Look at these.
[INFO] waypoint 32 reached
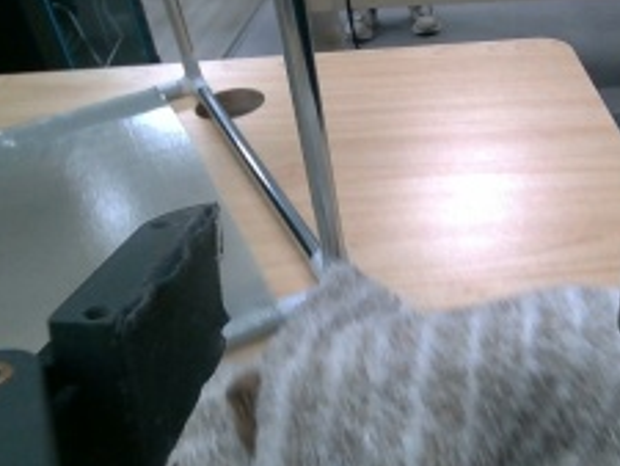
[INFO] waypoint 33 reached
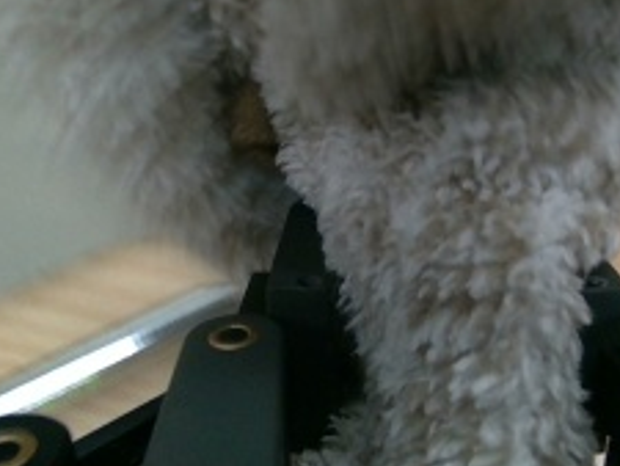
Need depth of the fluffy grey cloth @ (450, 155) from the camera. The depth is 7.2 cm.
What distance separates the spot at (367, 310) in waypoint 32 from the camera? The spot at (367, 310) in waypoint 32 sits about 18.6 cm away.
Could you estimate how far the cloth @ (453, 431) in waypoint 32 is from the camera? About 14.8 cm.
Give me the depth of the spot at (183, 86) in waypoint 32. Roughly 45.8 cm.
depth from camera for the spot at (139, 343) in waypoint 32 The camera is 7.2 cm from the spot at (139, 343) in waypoint 32.
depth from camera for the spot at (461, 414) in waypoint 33 Its depth is about 6.3 cm.
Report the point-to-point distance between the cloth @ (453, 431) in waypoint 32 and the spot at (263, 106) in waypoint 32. It comes to 31.2 cm.
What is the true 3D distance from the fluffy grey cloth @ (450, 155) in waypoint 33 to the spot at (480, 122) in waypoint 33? It comes to 0.6 cm.
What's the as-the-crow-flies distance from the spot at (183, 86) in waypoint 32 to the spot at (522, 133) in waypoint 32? Approximately 25.4 cm.
